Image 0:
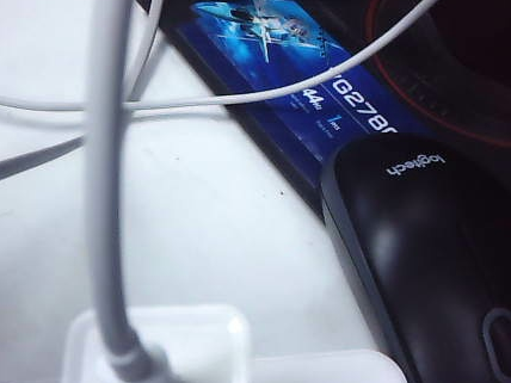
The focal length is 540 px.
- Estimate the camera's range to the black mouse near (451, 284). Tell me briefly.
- Looks like 15.4 cm.
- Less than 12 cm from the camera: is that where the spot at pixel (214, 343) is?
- yes
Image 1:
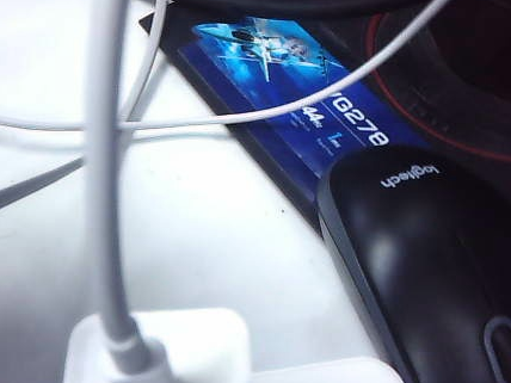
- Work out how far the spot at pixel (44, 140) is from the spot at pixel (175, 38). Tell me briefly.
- Roughly 7.1 cm in a straight line.
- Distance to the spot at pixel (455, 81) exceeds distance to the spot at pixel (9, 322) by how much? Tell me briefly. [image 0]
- 5.2 cm behind.
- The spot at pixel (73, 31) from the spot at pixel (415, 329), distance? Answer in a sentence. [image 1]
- It's about 19.1 cm.
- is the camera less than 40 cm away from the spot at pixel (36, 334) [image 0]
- yes
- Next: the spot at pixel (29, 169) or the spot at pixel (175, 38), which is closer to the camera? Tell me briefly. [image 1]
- Should be the spot at pixel (29, 169).
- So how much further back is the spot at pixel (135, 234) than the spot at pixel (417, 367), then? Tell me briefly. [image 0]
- by 3.8 cm
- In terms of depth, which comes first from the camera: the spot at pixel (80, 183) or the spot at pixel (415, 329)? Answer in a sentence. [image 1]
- That would be the spot at pixel (415, 329).
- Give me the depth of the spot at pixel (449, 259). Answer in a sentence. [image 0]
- The depth is 15.7 cm.
